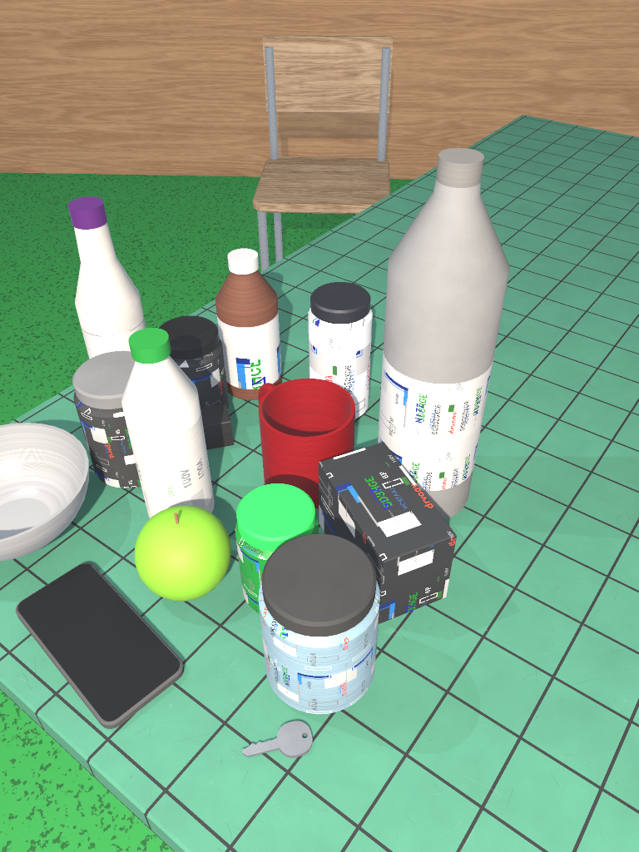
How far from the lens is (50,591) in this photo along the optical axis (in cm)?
57.5

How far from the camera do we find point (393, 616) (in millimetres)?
560

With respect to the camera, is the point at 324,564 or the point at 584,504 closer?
the point at 324,564

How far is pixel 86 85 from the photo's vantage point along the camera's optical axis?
3.396 m

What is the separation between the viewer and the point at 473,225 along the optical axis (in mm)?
481

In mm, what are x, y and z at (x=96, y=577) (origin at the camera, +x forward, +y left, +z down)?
(586, 184, 124)

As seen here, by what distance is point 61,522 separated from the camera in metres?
0.583

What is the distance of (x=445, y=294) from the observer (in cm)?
49.0

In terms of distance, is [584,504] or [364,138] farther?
[364,138]

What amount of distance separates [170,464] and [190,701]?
183 mm

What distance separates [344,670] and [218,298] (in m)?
0.403

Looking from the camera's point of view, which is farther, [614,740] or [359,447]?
[359,447]

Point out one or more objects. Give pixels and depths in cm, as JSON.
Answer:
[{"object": "bottle", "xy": [165, 427], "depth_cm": 55.7}, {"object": "key", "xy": [284, 741], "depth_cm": 48.5}]

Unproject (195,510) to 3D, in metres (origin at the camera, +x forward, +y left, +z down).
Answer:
(0.564, 0.098, 0.067)

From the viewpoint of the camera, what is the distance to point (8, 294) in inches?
107.70

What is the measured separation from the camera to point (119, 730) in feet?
1.624

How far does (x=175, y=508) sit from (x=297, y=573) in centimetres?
14.5

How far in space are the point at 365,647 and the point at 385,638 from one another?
8.6 cm
